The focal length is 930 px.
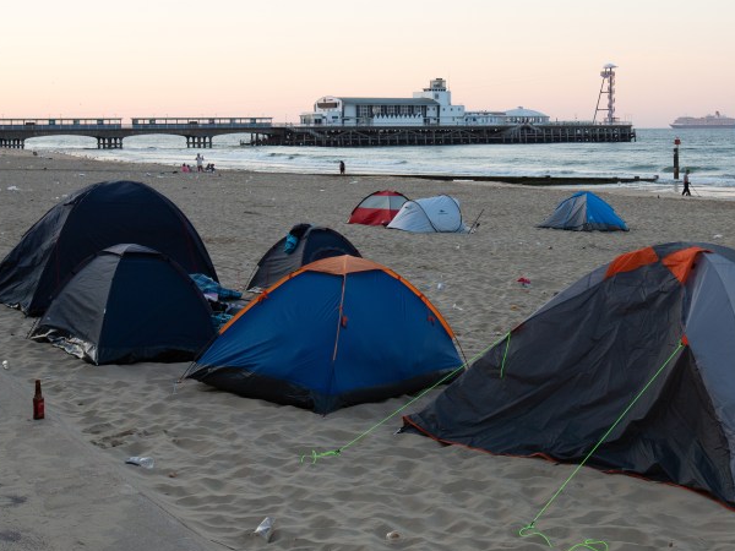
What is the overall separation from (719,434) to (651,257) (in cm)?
144

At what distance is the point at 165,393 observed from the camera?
8353mm

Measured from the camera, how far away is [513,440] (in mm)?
6698

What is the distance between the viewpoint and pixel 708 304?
6.30 m

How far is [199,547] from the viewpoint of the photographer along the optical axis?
5098 mm

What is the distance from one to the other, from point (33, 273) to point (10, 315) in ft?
2.32

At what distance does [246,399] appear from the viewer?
816 centimetres

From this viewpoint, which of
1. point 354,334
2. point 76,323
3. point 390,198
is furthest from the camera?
point 390,198

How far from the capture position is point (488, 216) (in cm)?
2493

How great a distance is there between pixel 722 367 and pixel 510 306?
5.80m

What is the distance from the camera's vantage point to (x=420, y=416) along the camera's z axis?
7.30m

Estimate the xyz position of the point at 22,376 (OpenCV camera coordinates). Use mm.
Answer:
(-3104, 913, 8773)

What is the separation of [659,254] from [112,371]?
204 inches

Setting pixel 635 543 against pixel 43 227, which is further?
pixel 43 227

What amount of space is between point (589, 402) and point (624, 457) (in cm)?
46

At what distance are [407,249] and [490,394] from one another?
10396 mm

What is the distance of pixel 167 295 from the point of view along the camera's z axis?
9471 mm

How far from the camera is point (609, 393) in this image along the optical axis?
643cm

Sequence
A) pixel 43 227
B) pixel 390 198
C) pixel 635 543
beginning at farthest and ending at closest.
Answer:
pixel 390 198
pixel 43 227
pixel 635 543

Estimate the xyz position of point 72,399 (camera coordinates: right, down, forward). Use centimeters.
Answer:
(-246, 104, 812)

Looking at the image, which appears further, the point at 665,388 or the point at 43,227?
the point at 43,227

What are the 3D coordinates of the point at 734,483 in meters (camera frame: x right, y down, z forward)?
(2.29, 1.30, 5.68)

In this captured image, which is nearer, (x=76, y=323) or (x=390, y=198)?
(x=76, y=323)
